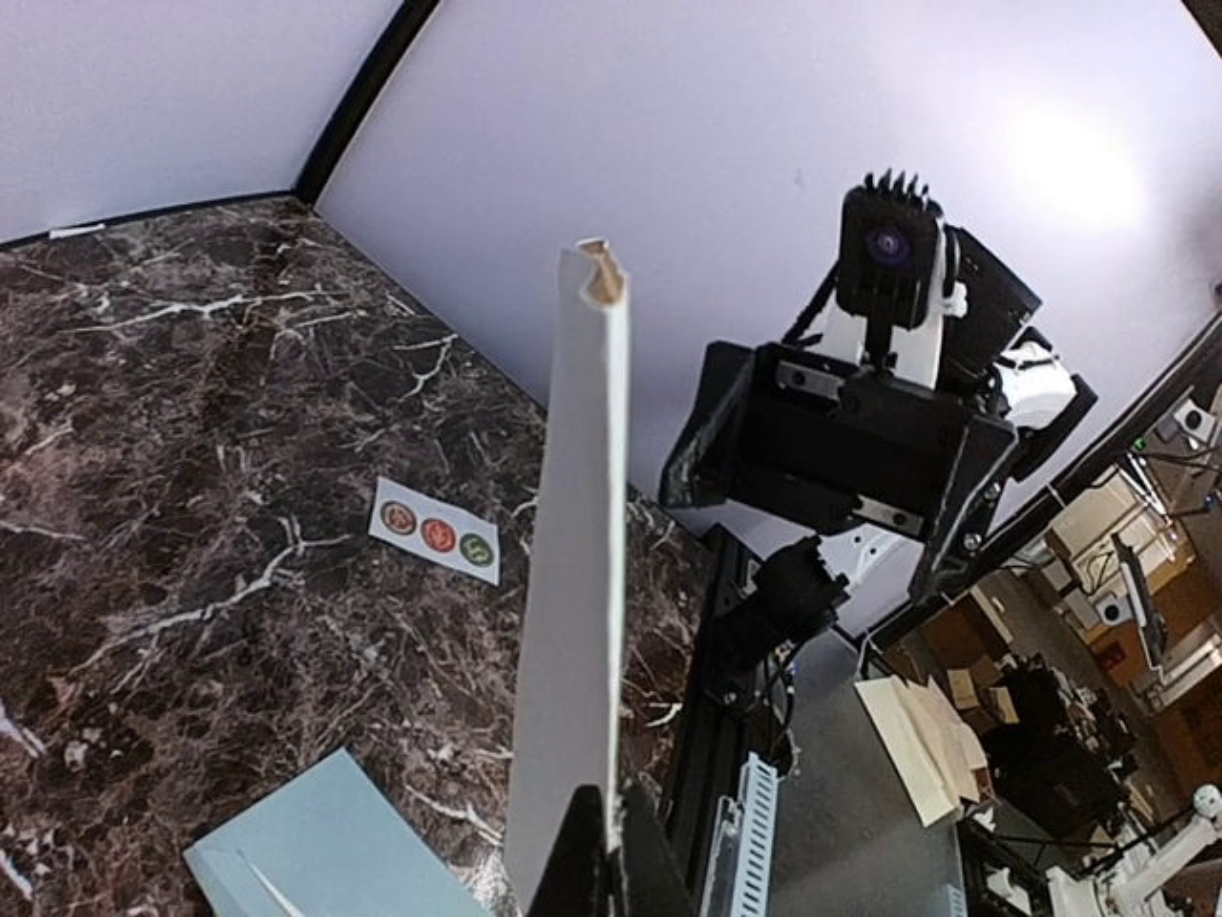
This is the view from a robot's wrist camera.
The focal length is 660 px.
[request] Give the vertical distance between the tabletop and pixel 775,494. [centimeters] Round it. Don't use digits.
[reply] Twenty-six centimetres.
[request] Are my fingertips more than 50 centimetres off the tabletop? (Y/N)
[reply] N.
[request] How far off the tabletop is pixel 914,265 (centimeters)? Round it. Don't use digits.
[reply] Thirty-seven centimetres.
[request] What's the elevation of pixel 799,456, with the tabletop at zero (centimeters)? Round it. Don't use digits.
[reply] Twenty-eight centimetres.
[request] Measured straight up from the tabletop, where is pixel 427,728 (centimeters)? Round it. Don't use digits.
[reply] Zero centimetres.
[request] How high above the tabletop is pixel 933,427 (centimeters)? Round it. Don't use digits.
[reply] Thirty-three centimetres.
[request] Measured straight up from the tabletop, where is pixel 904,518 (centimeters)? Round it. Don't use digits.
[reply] Thirty centimetres.
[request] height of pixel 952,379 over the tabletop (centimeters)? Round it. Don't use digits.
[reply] Thirty-five centimetres.
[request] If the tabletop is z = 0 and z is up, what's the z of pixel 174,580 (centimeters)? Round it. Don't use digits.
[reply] Zero centimetres.
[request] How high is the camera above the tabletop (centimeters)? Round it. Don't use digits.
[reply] Thirty-five centimetres.
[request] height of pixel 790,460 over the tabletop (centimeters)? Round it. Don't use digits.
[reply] Twenty-eight centimetres.
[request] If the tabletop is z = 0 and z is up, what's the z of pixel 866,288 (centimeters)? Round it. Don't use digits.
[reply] Thirty-five centimetres.
